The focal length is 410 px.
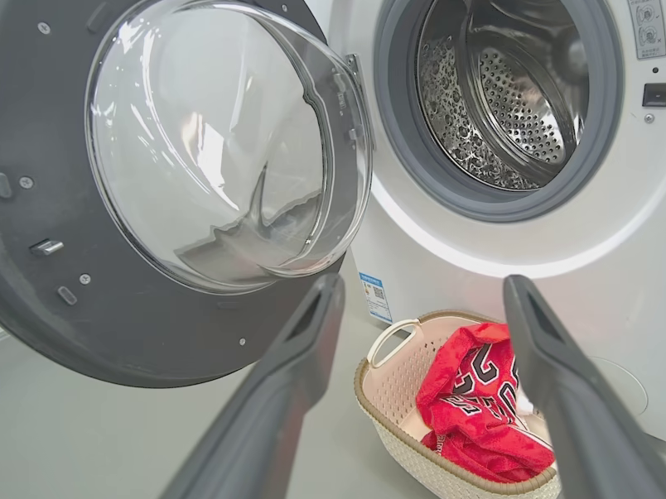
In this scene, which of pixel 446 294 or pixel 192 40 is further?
pixel 446 294

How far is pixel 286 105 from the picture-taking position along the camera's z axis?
414 millimetres

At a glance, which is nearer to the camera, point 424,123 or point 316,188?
point 316,188

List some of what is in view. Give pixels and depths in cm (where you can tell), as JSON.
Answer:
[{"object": "shiny perforated steel drum", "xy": [508, 76]}, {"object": "grey rubber seal", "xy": [408, 160], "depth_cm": 57.8}]

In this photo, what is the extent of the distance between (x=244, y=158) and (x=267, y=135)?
0.109 ft

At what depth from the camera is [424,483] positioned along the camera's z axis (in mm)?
496

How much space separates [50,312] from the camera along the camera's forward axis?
0.993 feet

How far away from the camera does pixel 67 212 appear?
1.023 feet

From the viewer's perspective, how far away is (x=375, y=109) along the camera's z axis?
1.902 feet

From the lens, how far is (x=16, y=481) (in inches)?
29.36

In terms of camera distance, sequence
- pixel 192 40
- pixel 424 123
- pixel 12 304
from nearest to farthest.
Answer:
pixel 12 304
pixel 192 40
pixel 424 123

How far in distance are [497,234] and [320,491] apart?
44.9 cm

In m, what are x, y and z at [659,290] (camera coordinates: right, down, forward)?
(0.348, 0.041, 0.379)

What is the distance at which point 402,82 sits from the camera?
1.784 feet

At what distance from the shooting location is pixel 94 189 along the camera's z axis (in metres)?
0.33

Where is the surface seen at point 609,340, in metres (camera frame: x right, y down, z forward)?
(0.341, 0.112, 0.448)

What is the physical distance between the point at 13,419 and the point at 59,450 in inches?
8.14

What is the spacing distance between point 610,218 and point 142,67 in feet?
1.50
